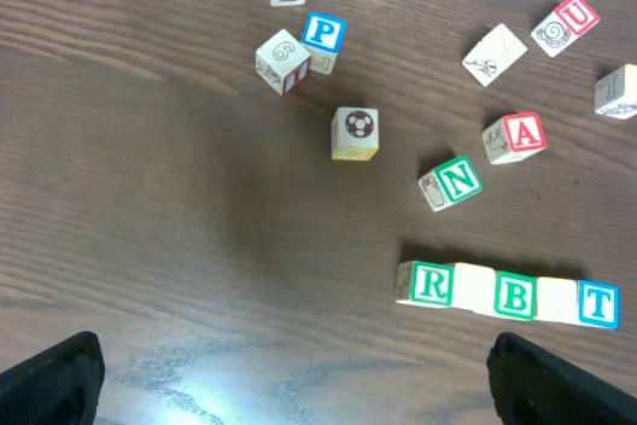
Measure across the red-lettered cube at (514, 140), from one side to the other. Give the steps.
Physical size ≈ 3.4 cm
Opposite edges: (507, 117), (520, 159)
Size in the image = sqrt((520 - 507)^2 + (159 - 117)^2) = 44 px
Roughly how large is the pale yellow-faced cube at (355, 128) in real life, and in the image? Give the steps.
Physical size ≈ 3.8 cm
Opposite edges: (355, 108), (355, 159)
Size in the image = 159 - 108 = 51 px
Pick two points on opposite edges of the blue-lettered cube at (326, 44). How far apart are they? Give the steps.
Physical size ≈ 3.0 cm
Opposite edges: (302, 37), (340, 48)
Size in the image = sqrt((340 - 302)^2 + (48 - 37)^2) = 40 px
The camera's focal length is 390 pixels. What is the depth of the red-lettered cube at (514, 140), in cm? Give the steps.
Depth = focal length * physical size / size in the image = 390 * 3.4 / 44 = 30.1 cm
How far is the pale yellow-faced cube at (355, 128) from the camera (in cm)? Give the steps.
Depth = focal length * physical size / size in the image = 390 * 3.8 / 51 = 29.1 cm
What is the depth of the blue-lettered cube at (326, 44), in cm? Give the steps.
Depth = focal length * physical size / size in the image = 390 * 3.0 / 40 = 29.2 cm
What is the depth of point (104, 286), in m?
0.277
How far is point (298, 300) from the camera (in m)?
0.287
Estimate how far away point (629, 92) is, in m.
0.309
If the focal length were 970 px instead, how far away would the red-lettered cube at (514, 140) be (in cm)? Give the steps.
Depth = focal length * physical size / size in the image = 970 * 3.4 / 44 = 75.0 cm
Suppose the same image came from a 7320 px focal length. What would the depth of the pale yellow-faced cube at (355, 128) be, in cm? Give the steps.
Depth = focal length * physical size / size in the image = 7320 * 3.8 / 51 = 545.4 cm
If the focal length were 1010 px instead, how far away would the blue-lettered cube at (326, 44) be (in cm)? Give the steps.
Depth = focal length * physical size / size in the image = 1010 * 3.0 / 40 = 75.8 cm
